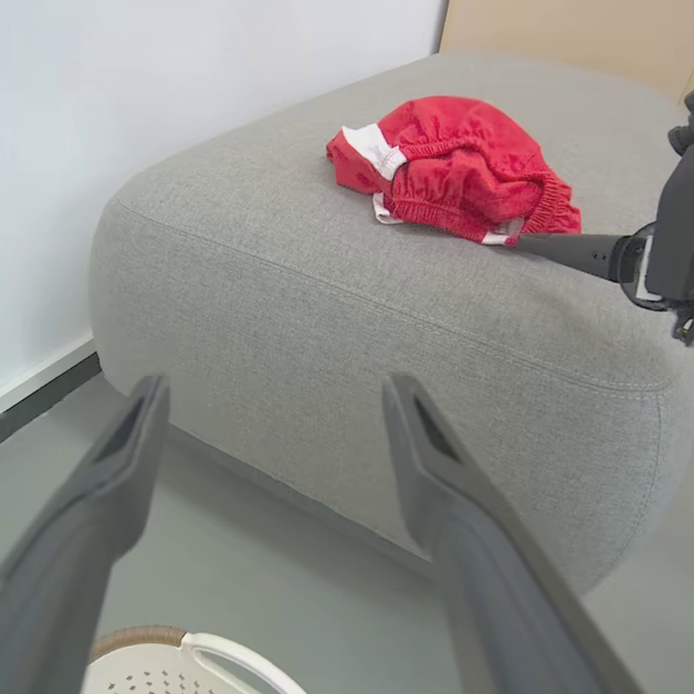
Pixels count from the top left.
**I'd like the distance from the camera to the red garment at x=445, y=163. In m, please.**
Approximately 0.413 m

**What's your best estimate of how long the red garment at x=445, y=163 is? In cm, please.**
Approximately 19.9 cm

